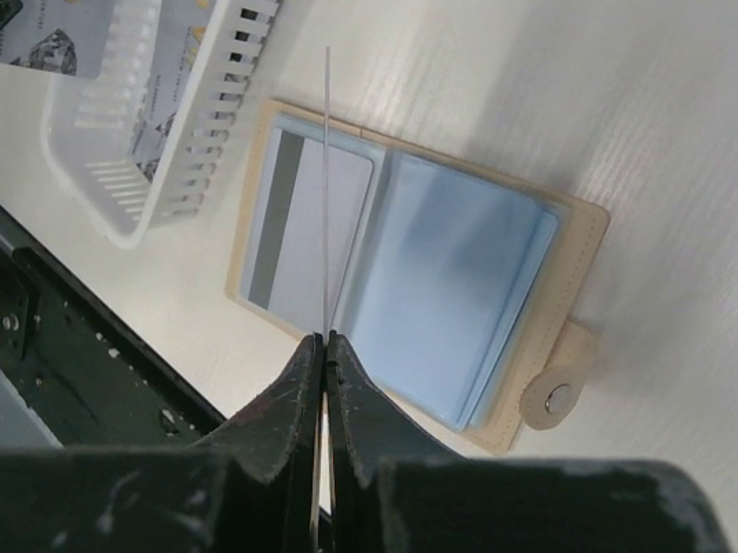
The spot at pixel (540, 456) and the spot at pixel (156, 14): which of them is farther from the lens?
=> the spot at pixel (156, 14)
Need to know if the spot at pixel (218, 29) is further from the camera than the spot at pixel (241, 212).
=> no
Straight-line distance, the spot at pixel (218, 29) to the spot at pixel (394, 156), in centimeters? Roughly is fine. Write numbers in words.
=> nine centimetres
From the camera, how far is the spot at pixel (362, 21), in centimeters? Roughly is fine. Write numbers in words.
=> twenty-two centimetres
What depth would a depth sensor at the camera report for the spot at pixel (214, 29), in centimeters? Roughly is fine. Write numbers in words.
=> twenty-two centimetres
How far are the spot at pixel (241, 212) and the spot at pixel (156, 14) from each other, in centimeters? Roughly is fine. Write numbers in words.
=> twelve centimetres
